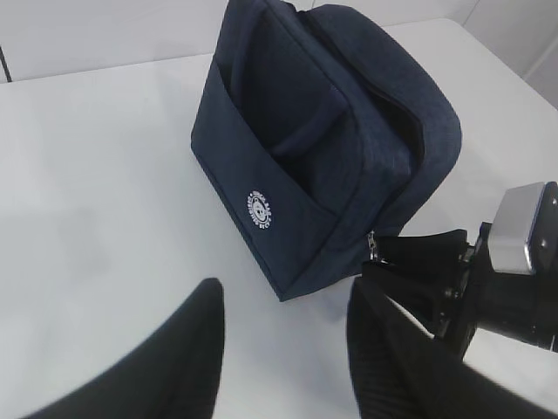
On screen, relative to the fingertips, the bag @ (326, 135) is higher.
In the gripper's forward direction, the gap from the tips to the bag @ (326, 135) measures 19.1 centimeters.
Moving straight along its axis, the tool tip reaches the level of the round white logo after 24.4 centimeters.
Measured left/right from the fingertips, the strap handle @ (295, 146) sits 0.9 centimeters to the right.
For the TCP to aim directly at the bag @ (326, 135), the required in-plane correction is 3.0 centimeters to the right and 0.5 centimeters up.
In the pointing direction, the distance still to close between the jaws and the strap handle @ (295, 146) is 20.9 centimeters.
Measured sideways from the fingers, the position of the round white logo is 2.2 centimeters to the left.
